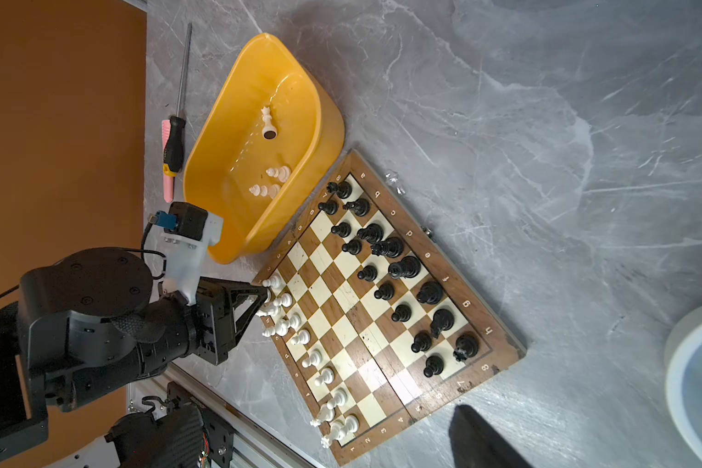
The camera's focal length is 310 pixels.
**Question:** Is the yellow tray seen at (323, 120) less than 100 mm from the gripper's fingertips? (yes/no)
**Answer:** No

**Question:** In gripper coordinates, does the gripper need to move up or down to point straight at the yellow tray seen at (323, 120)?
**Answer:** Up

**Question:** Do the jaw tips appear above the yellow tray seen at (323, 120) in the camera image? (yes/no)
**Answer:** No

